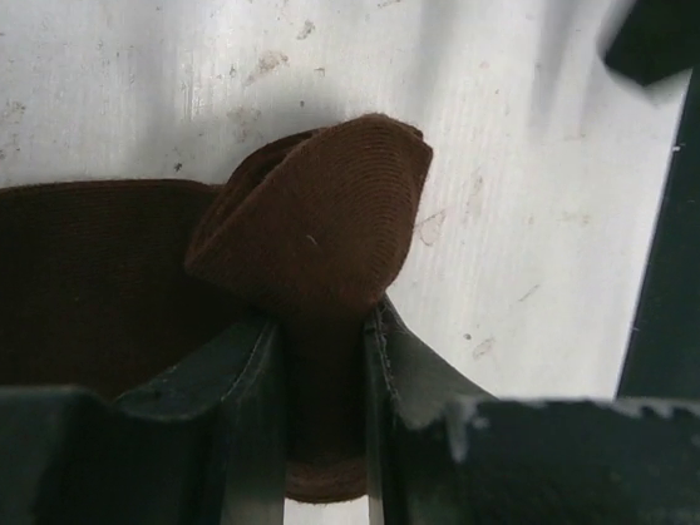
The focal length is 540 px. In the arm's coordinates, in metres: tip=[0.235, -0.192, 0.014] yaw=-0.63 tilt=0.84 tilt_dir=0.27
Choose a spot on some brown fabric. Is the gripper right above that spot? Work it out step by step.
Brown fabric: pixel (67, 281)
Going straight down, the gripper lands at: (309, 281)
Offset right in the image ≈ -0.063 m
Offset up in the image ≈ 0.015 m
Image right, in the arm's axes = (cos(yaw), sin(yaw)) = (cos(-0.63), sin(-0.63)) = (0.808, -0.589)
Image up, in the arm's axes = (-sin(yaw), cos(yaw)) = (0.589, 0.808)
Move = offset right * image right + offset up * image up = -0.063 * (0.808, -0.589) + 0.015 * (0.589, 0.808) = (-0.042, 0.049) m
New position = tip + move = (0.235, -0.192) + (-0.042, 0.049) = (0.193, -0.143) m
Distance to move = sqrt((-0.042)^2 + 0.049^2) = 0.065 m
Lined up (within 0.02 m)? 0.065 >= 0.02, so no
